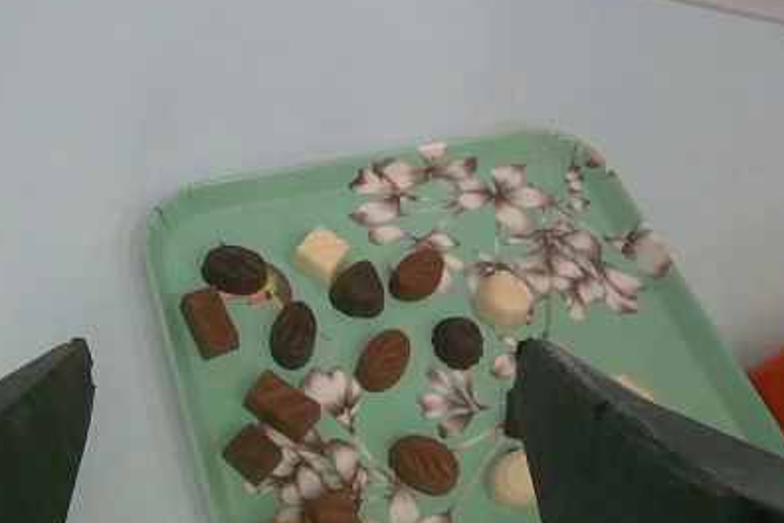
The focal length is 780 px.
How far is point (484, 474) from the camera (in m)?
0.391
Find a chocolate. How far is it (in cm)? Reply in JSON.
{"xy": [276, 401], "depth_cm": 38.2}
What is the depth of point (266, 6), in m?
0.565
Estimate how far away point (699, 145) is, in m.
0.561
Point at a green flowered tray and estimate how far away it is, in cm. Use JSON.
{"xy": [531, 203], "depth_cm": 49.6}
